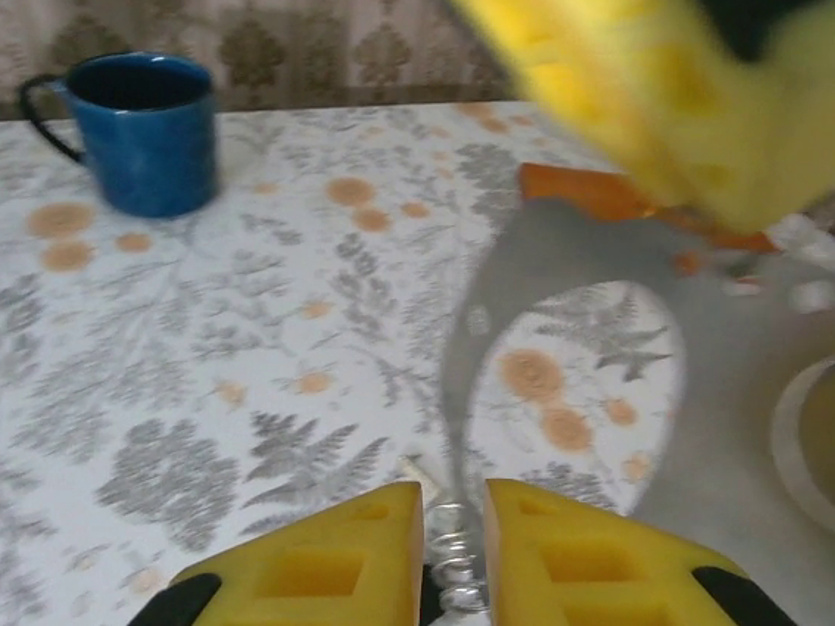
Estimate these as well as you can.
What gripper opening do I need for the blue mug? Answer in cm. -> The estimated width of the blue mug is 11.4 centimeters.
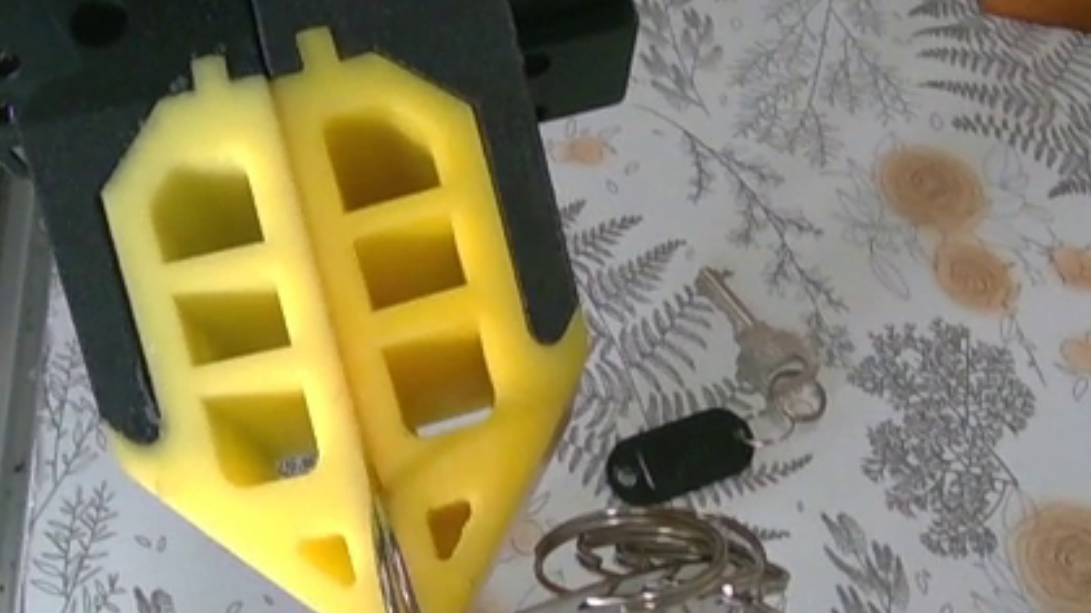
What gripper opening do I need for the black-headed key? Answer in cm. -> The estimated width of the black-headed key is 2.3 centimeters.
